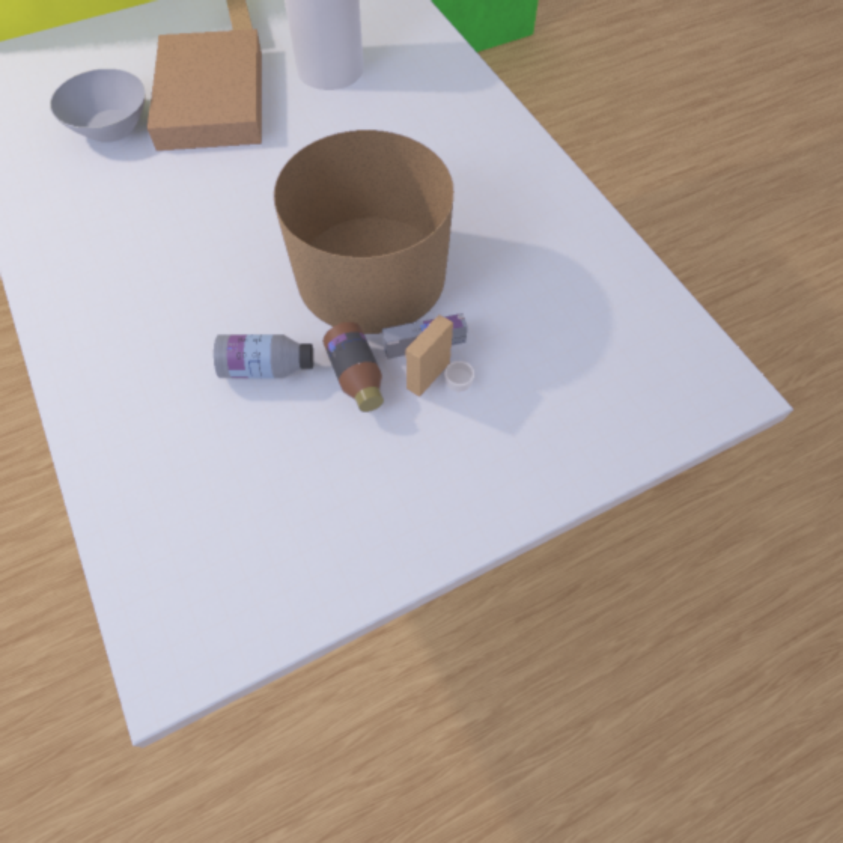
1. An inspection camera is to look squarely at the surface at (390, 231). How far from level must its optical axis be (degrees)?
90
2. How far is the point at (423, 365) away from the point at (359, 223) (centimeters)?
28.3
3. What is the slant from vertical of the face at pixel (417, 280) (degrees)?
2
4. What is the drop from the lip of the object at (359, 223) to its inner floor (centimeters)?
13.5
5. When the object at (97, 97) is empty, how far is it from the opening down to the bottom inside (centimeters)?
4.6
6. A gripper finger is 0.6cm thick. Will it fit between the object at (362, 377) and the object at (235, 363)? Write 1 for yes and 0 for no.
1
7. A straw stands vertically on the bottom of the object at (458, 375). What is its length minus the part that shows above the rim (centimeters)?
1.2
